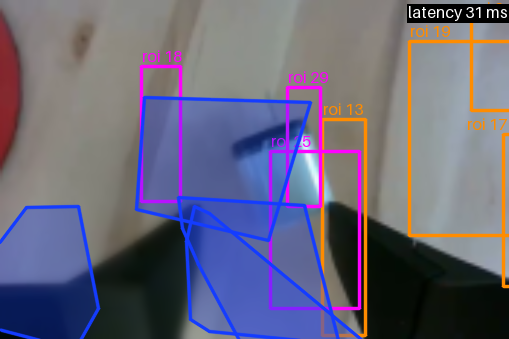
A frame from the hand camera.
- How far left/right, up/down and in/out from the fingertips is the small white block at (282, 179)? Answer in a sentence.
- Travel 0.4 centimeters right, 1.3 centimeters up and 0.7 centimeters forward.
